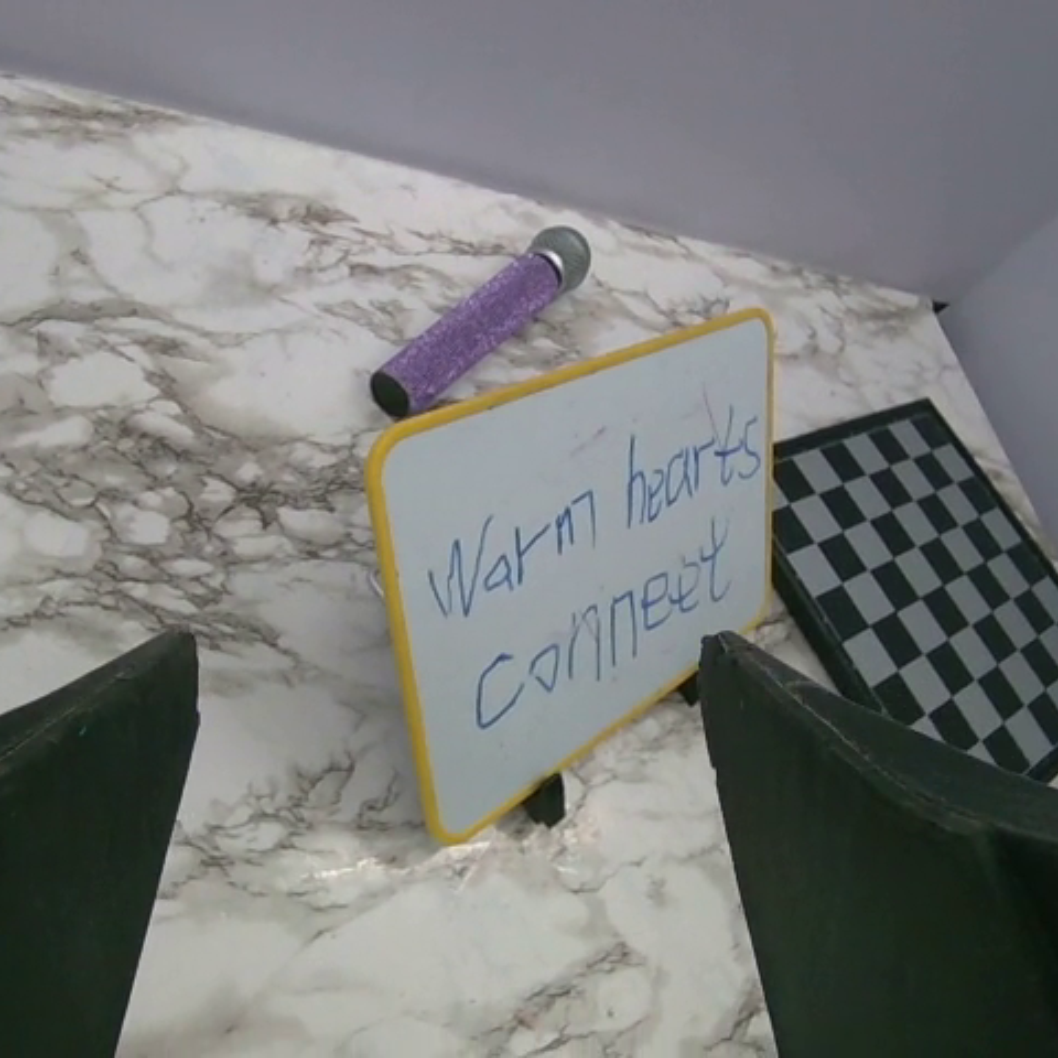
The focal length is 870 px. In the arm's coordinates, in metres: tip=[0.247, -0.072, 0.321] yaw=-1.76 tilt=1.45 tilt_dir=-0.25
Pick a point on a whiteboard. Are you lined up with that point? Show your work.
Whiteboard: pixel (574, 519)
Spot straight below the gripper: (207, 914)
Error right in the image ~ 0.133 m
Error up in the image ~ 0.173 m
Image right, in the arm's axes = (cos(yaw), sin(yaw)) = (cos(-1.76), sin(-1.76)) = (-0.188, -0.982)
Image up, in the arm's axes = (-sin(yaw), cos(yaw)) = (0.982, -0.188)
Move = error right * image right + error up * image up = 0.133 * (-0.188, -0.982) + 0.173 * (0.982, -0.188) = (0.145, -0.163) m
New position = tip + move = (0.247, -0.072) + (0.145, -0.163) = (0.392, -0.235) m
Length of the move = sqrt(0.145**2 + (-0.163)**2) = 0.218 m
Lined up (within 0.02 m)? 0.218 >= 0.02, so no
